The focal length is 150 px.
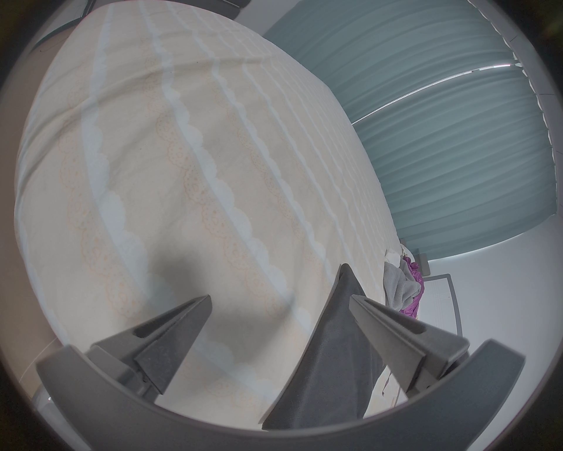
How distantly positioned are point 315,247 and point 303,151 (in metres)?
0.153

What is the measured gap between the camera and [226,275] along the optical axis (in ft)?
0.337

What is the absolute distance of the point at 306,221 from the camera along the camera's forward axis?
18.8 cm

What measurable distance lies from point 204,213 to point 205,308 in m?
0.064

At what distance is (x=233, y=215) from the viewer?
0.120m

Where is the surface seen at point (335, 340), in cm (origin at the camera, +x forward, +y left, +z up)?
(14.9, -6.5, -13.7)

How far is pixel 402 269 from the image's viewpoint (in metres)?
0.488

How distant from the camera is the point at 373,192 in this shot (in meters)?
0.626

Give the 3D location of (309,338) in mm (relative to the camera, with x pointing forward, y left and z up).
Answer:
(139, -31, -120)

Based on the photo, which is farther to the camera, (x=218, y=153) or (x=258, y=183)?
(x=258, y=183)

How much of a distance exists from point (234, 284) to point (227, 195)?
0.070 metres

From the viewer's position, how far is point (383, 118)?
103.3 cm

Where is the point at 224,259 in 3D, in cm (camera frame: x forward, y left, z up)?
(10.5, 4.1, -2.4)

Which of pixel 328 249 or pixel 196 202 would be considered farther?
pixel 328 249

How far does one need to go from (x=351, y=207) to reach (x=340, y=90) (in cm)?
153.5

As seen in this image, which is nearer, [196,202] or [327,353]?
[196,202]

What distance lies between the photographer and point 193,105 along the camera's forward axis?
4.34 inches

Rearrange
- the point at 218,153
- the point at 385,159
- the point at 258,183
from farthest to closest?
the point at 385,159 > the point at 258,183 > the point at 218,153

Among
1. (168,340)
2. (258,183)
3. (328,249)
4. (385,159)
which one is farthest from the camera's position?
(385,159)

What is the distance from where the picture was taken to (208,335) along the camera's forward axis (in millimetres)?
80

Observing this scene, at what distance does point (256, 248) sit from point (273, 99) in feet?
0.823

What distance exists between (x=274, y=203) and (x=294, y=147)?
11.8cm

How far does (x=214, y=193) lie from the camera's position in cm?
11.2
